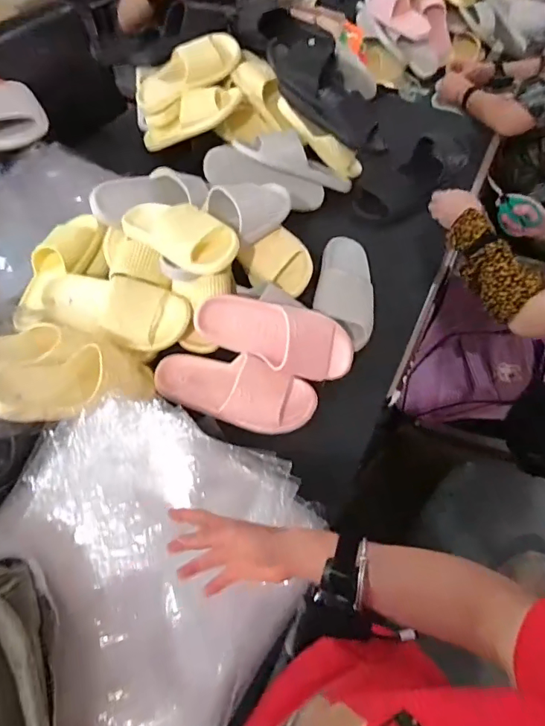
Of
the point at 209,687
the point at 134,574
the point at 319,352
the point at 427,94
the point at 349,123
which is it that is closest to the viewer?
the point at 209,687

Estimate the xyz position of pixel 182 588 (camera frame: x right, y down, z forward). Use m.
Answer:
(-0.107, 0.269, 0.556)

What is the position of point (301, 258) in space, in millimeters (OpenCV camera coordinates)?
(51, -186, 789)

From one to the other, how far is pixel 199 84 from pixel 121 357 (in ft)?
2.130

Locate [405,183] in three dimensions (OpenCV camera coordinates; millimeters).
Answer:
(294, -397, 972)

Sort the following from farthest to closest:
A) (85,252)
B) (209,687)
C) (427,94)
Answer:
(427,94) → (85,252) → (209,687)

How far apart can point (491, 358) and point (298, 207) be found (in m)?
0.545

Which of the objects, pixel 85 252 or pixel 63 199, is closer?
pixel 85 252

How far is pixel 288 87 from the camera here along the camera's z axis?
94.0 cm

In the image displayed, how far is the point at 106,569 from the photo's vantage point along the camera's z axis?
0.559 metres

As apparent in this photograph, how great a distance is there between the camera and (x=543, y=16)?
156.0 centimetres

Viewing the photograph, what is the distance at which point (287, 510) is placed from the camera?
586 mm

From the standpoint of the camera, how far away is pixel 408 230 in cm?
94.6

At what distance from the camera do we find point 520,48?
64.83 inches

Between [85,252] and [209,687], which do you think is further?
[85,252]

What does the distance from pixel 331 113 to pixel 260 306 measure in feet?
1.732

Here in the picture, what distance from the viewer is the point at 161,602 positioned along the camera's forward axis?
54.6 centimetres

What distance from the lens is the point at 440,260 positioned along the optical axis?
94.4cm

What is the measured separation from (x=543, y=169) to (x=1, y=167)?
4.804ft

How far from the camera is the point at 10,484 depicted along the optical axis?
22.92 inches

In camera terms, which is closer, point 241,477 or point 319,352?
point 241,477

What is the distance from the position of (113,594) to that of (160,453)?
16.8 cm

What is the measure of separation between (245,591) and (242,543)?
0.488 ft
